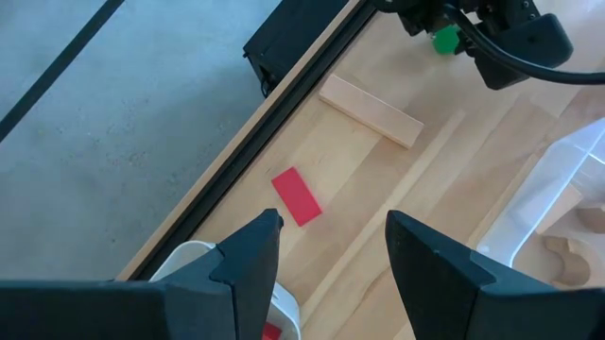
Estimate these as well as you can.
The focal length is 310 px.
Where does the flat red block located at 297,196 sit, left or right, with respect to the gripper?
Left, no doubt.

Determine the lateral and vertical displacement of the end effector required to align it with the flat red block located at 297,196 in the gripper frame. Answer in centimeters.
Go 1.9 cm left and 8.4 cm down.

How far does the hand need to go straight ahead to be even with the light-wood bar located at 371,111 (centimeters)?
25.4 cm in the pointing direction.

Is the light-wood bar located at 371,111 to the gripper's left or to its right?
That's right.

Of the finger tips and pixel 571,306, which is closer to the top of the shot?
The finger tips are closer to the top edge than pixel 571,306.

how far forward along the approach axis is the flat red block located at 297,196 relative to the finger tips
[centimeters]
21.3 cm or so.

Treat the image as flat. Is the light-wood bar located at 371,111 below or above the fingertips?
In the image, the light-wood bar located at 371,111 is above the fingertips.

